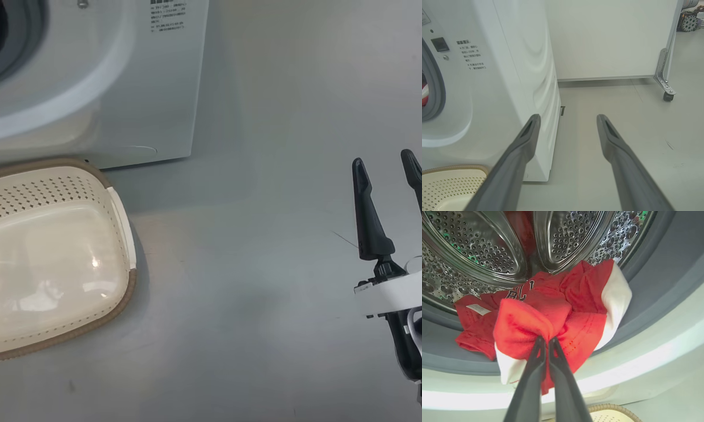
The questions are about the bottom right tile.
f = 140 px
By my estimate, point (455, 355) is 128 millimeters from the camera.
Between point (463, 320) and point (471, 349), the object deeper in the scene is point (463, 320).
Along the camera's viewing axis, point (524, 233) is 358 millimeters out.
Relative to the camera, point (440, 320) sits at a depth of 147 millimeters.
The camera sees point (492, 363) at a depth of 143 millimeters.
